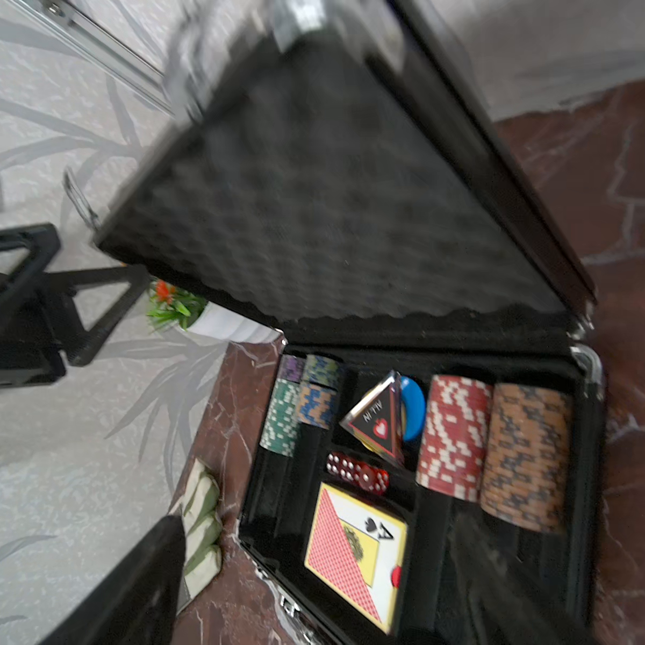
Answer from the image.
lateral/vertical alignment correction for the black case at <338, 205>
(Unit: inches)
right by 0.4; up by 2.4
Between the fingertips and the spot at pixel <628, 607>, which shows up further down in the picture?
the spot at pixel <628, 607>
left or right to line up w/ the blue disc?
right
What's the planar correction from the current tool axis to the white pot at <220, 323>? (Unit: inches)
left by 4.5; down by 4.1
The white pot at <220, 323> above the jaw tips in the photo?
yes
